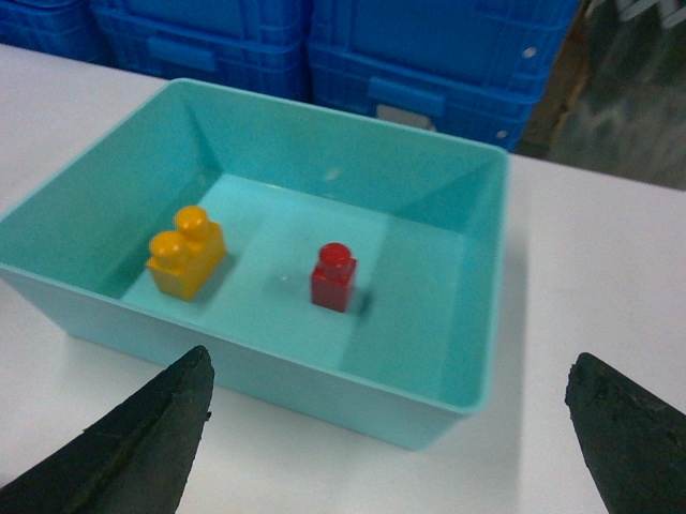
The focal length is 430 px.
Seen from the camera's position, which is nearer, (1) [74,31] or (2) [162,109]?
(2) [162,109]

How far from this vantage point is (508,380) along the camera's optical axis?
33.4 centimetres

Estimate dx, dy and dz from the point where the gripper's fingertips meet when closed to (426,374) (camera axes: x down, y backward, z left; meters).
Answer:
(0.060, -0.230, -0.051)

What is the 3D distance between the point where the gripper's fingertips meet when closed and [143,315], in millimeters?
180

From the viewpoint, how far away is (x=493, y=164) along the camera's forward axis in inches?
14.36

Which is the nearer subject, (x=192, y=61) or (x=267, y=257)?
(x=267, y=257)

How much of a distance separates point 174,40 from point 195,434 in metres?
0.653

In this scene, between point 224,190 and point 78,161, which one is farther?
point 224,190

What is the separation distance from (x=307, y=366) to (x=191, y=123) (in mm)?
312

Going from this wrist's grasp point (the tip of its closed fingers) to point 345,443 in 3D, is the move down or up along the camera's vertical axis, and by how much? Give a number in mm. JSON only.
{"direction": "down", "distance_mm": 99}

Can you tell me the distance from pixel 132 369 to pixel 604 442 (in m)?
0.317

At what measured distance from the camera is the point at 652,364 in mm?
355

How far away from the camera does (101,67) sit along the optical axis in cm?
60.9

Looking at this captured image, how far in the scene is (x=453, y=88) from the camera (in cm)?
54.4

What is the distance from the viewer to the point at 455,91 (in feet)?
1.794

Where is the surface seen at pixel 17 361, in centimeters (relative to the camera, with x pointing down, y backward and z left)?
(7.0, -32.0, 24.6)

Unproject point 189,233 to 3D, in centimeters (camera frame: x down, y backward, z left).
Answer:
(-2.7, -33.9, 12.5)

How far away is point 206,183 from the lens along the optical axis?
450 mm

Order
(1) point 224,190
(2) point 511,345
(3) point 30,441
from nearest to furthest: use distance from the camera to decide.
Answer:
(3) point 30,441 < (2) point 511,345 < (1) point 224,190

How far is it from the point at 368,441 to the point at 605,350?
0.715ft

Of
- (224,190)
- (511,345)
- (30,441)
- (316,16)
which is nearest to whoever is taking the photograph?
(30,441)

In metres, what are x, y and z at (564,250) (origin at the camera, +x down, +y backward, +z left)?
(-0.018, -0.432, -0.218)

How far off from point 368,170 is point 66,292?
26.5 centimetres

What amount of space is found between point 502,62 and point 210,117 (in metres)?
0.345

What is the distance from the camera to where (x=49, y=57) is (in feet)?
2.029

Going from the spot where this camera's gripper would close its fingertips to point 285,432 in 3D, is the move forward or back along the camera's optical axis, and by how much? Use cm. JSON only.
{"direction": "forward", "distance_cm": 19.8}

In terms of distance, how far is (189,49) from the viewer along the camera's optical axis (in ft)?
1.941
